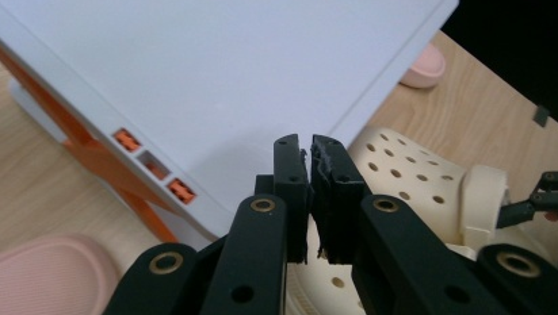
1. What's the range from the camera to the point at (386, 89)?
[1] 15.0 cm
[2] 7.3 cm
1
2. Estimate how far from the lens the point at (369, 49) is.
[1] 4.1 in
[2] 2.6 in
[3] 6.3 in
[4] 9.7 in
3
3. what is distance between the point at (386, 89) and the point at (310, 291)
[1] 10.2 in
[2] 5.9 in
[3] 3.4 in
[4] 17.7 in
2
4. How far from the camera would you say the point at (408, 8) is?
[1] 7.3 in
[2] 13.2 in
1
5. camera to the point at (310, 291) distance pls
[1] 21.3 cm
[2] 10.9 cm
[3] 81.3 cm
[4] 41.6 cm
1
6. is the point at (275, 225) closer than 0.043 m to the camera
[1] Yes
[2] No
2
